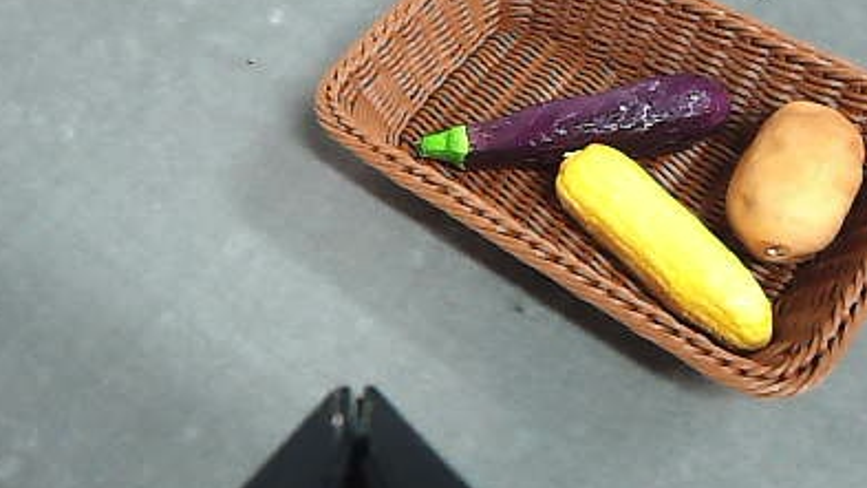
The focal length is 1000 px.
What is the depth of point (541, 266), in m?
0.483
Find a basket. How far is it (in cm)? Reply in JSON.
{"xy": [526, 16], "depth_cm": 63.1}
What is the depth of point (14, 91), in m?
0.664
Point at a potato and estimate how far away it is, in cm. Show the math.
Position in the image: (795, 182)
Opposite edges: (760, 256), (830, 108)
Size in the image = √((830 - 760)² + (256 - 108)²) = 164 px
True size ≈ 8.8 cm
Depth = focal length × true size / size in the image = 1000 × 8.8 / 164 = 53.7 cm
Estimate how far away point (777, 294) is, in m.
0.514
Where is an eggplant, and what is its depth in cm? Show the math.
Position in the image: (654, 115)
Opposite edges: (452, 163), (728, 97)
Size in the image = √((728 - 452)² + (163 - 97)²) = 284 px
True size ≈ 15.4 cm
Depth = focal length × true size / size in the image = 1000 × 15.4 / 284 = 54.2 cm
